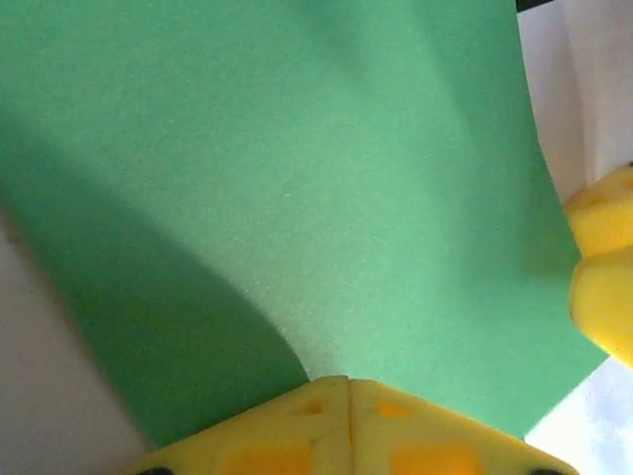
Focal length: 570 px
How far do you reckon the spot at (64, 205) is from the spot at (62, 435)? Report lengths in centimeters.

2.7 cm.

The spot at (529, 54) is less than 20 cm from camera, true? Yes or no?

Yes.

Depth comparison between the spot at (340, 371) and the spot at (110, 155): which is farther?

The spot at (340, 371).

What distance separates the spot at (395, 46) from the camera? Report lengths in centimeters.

9.1 cm.

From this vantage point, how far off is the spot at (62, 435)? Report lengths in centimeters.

6.8 cm.

